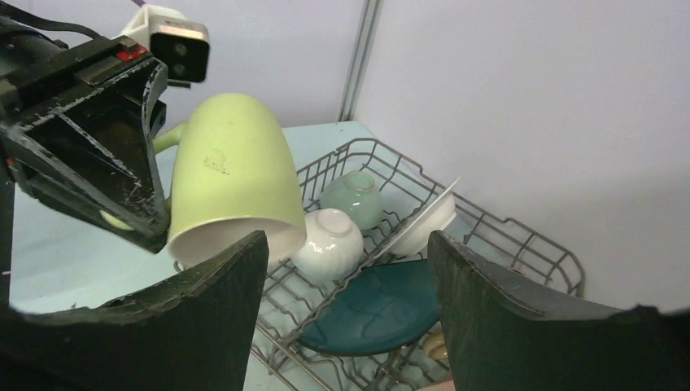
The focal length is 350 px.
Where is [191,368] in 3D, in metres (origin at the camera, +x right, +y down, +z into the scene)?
(-0.036, 0.039, 0.079)

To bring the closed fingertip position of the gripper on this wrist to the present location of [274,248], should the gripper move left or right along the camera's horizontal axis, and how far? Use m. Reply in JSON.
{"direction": "left", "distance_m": 0.047}

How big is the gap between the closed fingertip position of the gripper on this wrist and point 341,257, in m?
0.355

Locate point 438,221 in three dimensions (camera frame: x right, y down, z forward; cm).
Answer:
(12.3, 3.5, 48.0)

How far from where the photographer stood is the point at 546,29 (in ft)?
1.702

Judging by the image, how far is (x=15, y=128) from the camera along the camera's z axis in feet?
0.547

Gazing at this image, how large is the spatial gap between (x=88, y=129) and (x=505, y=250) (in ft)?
2.036

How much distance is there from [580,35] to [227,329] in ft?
1.929

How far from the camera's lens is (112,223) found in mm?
196

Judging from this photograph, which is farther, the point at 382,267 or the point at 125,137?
the point at 382,267

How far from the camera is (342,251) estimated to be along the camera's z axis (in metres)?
0.498

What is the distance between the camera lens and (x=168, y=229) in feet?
0.642

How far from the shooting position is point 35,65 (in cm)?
18.5

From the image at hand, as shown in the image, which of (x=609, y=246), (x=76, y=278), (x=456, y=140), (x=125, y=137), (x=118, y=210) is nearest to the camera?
(x=118, y=210)

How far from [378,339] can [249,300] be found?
0.842ft

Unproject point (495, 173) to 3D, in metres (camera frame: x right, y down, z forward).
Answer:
(0.268, -0.040, 0.638)

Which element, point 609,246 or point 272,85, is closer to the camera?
point 609,246

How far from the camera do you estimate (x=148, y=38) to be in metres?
0.250

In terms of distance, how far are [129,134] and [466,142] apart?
593 millimetres

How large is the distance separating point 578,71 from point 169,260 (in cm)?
63.9

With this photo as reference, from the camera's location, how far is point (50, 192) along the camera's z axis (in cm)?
19.7

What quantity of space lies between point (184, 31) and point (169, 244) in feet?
0.564

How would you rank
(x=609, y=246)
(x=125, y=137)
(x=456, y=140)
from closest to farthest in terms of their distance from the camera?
(x=125, y=137) < (x=609, y=246) < (x=456, y=140)

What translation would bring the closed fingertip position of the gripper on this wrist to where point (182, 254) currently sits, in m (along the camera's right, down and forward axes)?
(-0.095, 0.016, 0.052)

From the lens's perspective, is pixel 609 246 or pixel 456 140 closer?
pixel 609 246

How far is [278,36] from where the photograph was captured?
28.69 inches

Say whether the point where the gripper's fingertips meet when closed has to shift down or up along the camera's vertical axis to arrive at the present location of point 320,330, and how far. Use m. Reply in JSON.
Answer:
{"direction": "down", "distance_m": 0.142}
